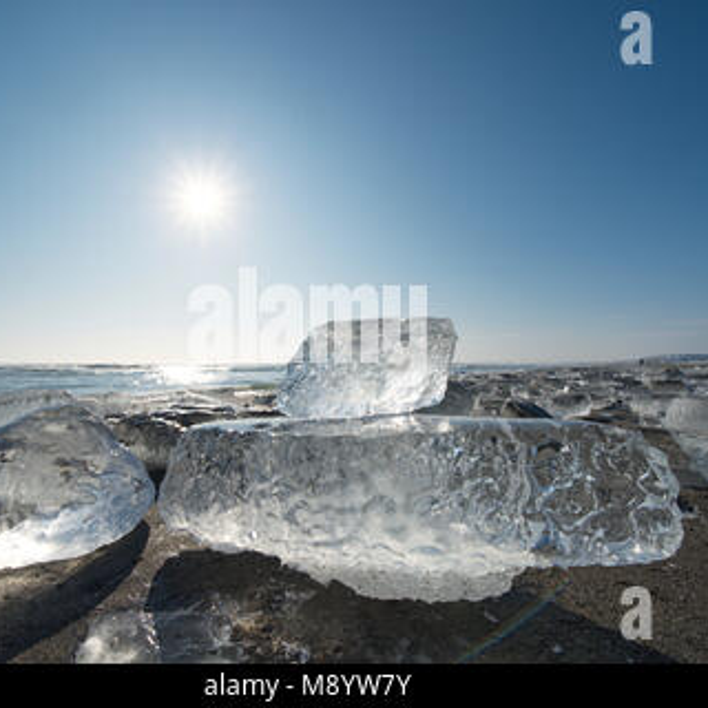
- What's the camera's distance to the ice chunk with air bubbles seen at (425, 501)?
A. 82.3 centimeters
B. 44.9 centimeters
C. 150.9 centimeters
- B
